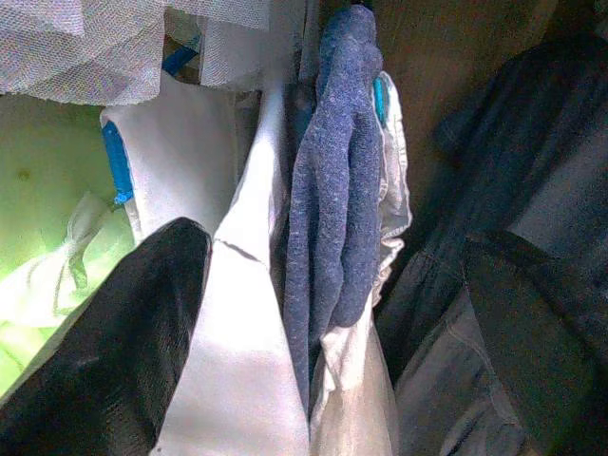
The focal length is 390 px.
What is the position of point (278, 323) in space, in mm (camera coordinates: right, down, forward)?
(-10, 40, 154)

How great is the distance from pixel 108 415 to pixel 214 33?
162mm

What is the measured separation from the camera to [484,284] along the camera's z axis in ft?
0.292

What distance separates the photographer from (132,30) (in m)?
0.137

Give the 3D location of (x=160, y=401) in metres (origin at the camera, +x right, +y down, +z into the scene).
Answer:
(-0.028, 0.034, 0.073)

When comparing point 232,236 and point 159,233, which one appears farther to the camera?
point 232,236

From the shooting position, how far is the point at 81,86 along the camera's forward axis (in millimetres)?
151

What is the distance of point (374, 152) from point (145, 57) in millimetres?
99

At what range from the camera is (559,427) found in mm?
66

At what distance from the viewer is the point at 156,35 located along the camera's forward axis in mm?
147

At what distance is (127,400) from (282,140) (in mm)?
153

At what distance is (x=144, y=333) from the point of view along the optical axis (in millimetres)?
65

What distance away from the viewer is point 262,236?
15.1 centimetres

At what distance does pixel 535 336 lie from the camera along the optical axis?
7.1 cm

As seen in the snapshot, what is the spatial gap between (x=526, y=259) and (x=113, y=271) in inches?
3.12

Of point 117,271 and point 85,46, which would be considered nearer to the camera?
point 117,271

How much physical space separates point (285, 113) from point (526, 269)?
16.1cm

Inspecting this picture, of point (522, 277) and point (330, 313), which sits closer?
point (522, 277)

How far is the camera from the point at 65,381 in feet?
0.171

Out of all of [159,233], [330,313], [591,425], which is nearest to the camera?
[591,425]

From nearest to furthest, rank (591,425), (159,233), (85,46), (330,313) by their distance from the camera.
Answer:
(591,425) < (159,233) < (85,46) < (330,313)

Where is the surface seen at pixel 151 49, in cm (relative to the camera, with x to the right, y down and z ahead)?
(-6.1, -6.9, 15.2)

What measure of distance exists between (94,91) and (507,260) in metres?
0.162
